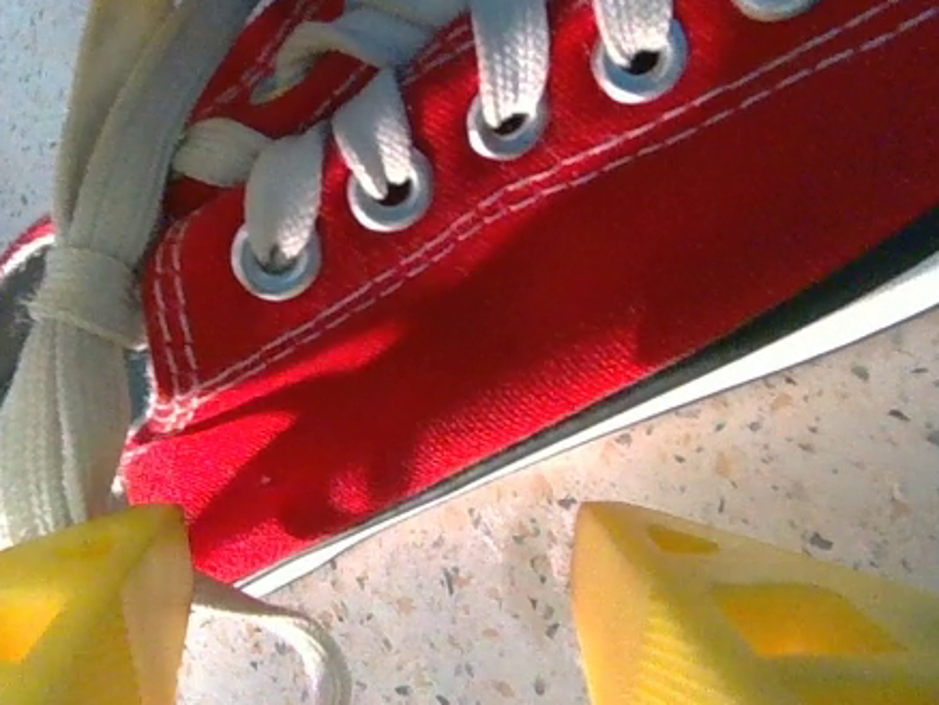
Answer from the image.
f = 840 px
### If the image's left-right axis were reversed, which side of the knot would the red shoe be on: left or right?
Left.

### From the camera's view, which of the two is not the leftmost: the knot or the red shoe?
The red shoe.

